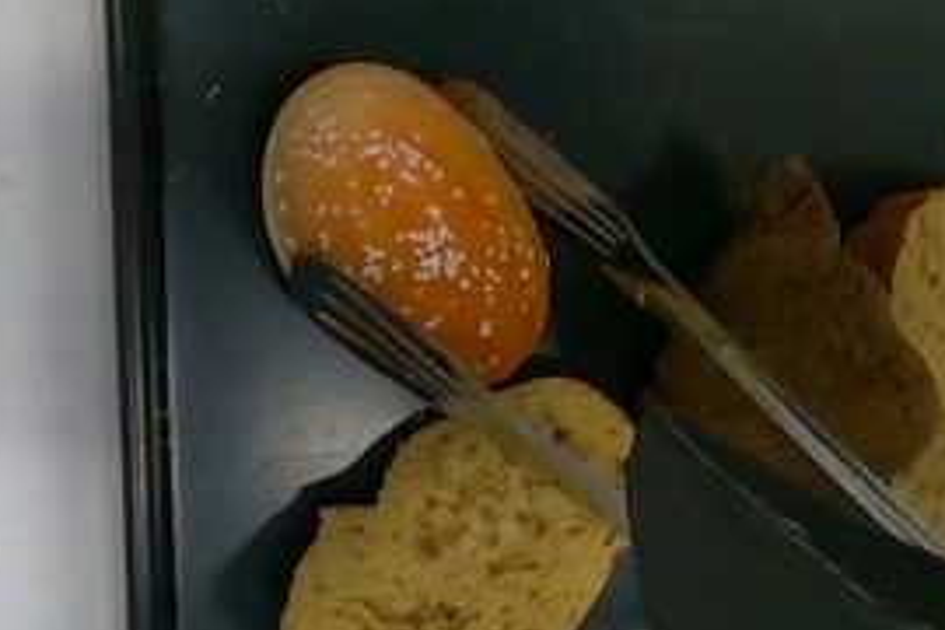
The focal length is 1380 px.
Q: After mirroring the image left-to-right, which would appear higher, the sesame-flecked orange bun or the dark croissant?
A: the sesame-flecked orange bun
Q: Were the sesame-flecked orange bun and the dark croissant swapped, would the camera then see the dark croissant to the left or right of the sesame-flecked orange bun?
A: left
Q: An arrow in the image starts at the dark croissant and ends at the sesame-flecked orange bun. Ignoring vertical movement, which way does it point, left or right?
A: left
